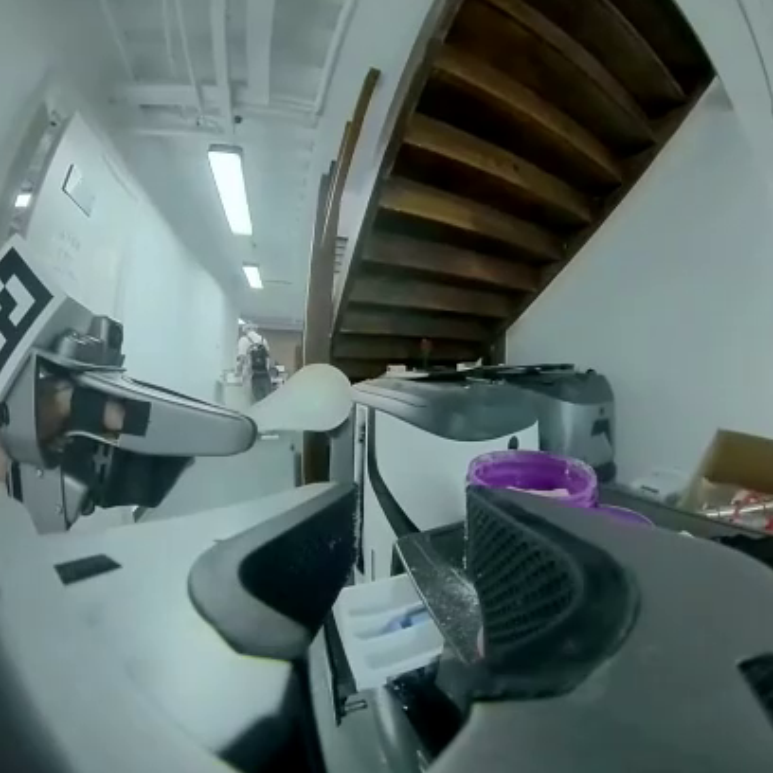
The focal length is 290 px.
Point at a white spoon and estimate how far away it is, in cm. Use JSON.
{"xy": [300, 398], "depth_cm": 19.0}
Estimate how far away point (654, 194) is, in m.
1.074
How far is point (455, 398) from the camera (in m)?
0.722
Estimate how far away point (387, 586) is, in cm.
37.4
